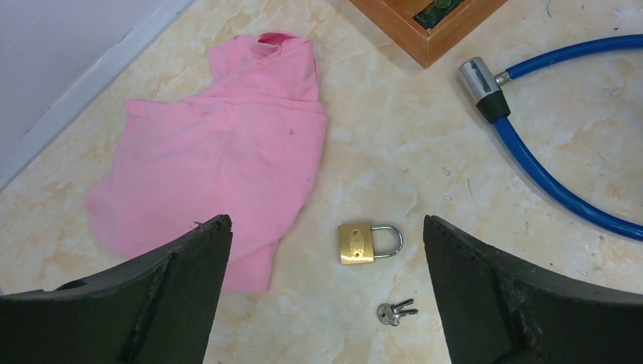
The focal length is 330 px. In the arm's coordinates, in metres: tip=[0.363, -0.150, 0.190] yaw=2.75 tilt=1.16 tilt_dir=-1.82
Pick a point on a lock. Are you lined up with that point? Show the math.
Lock: at (358, 253)
Spot straight below the gripper: (382, 249)
Gap right in the image ~ -0.020 m
Gap up in the image ~ -0.005 m
Image right, in the arm's axes = (cos(yaw), sin(yaw)) = (cos(2.75), sin(2.75)) = (-0.924, 0.382)
Image up, in the arm's axes = (-sin(yaw), cos(yaw)) = (-0.382, -0.924)
Move = gap right * image right + gap up * image up = -0.020 * (-0.924, 0.382) + (-0.005) * (-0.382, -0.924) = (0.020, -0.003) m
Goal = tip + move = (0.363, -0.150) + (0.020, -0.003) = (0.383, -0.153) m
Distance to move = sqrt(0.020**2 + (-0.003)**2) = 0.02022 m
Lined up (within 0.02 m)? 0.02022 >= 0.02, so no
